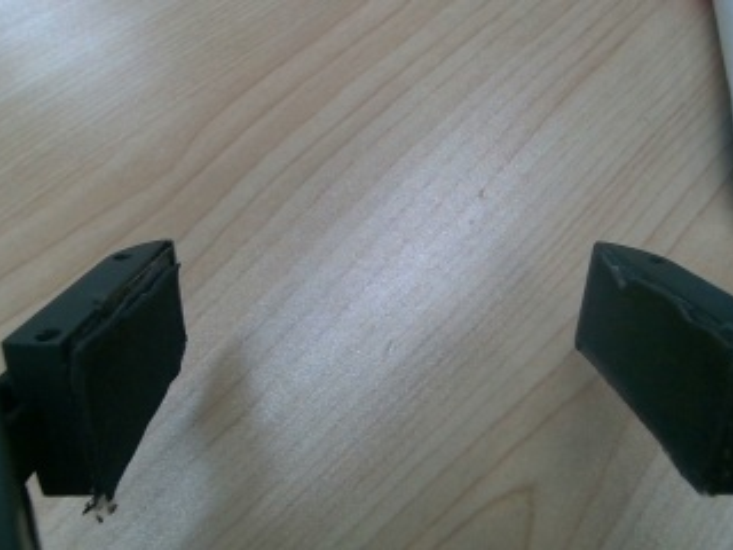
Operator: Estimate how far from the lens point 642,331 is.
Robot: around 8.4 centimetres
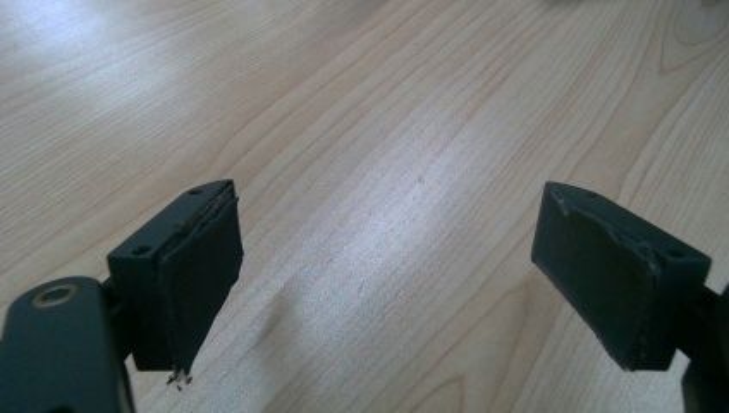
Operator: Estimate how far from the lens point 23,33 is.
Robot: around 19.6 centimetres
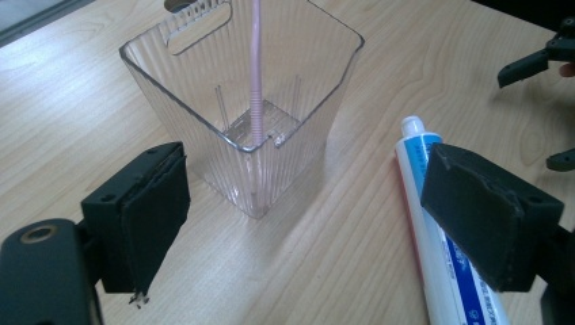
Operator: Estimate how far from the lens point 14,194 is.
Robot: around 22.7 centimetres
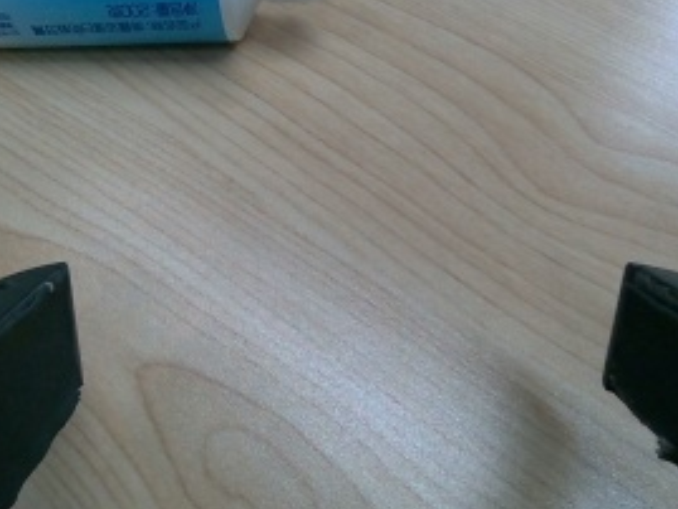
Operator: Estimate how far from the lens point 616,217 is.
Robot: around 14.0 centimetres
